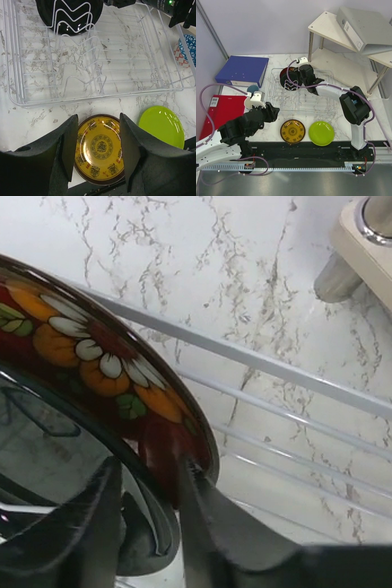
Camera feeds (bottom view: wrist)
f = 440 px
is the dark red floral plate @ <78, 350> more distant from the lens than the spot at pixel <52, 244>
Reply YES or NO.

NO

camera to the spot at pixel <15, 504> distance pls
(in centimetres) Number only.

18

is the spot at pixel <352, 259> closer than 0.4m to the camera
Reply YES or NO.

YES

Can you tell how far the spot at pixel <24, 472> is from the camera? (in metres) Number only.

0.17

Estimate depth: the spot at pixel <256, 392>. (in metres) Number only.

0.27

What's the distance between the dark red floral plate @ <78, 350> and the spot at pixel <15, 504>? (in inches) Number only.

3

